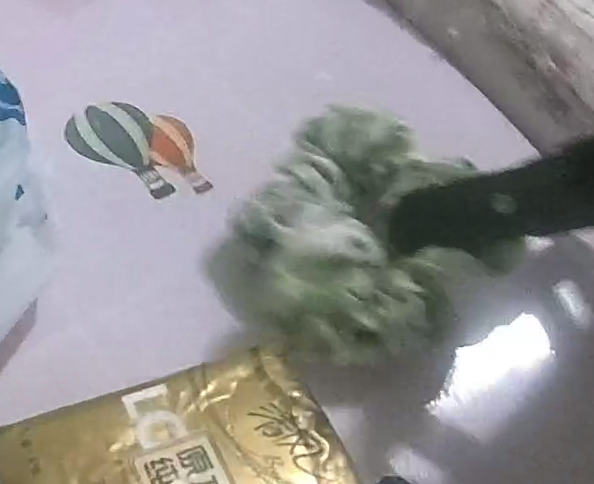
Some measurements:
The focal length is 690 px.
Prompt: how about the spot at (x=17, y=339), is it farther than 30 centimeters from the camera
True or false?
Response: False.

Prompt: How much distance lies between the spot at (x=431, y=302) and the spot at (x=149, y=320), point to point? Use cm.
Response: Approximately 7.7 centimeters.

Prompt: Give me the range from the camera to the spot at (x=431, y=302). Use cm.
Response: Approximately 18.6 centimeters.

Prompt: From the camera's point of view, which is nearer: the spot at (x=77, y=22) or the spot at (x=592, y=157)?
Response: The spot at (x=592, y=157).

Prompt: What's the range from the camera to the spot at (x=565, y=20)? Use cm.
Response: Approximately 26.2 centimeters.

